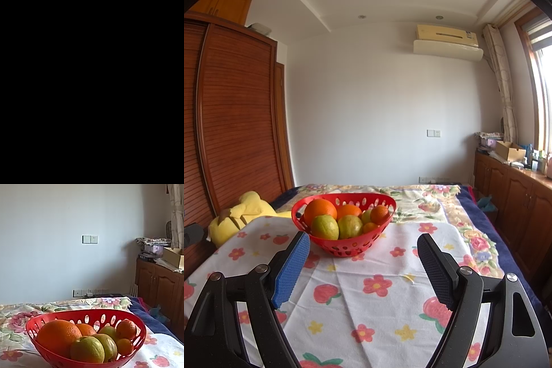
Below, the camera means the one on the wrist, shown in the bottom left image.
Operator: What's the range from the camera to the spot at pixel (66, 325)?
Robot: 0.38 m.
Operator: What's the depth of the spot at pixel (162, 327) in this frame?
Robot: 1.27 m.
Operator: Depth reading at the spot at pixel (133, 215)?
Robot: 2.35 m.
Operator: Range to the spot at pixel (28, 296)?
Robot: 2.18 m.
Operator: Tell me the distance from the camera to the spot at pixel (62, 223).
Robot: 2.13 m.
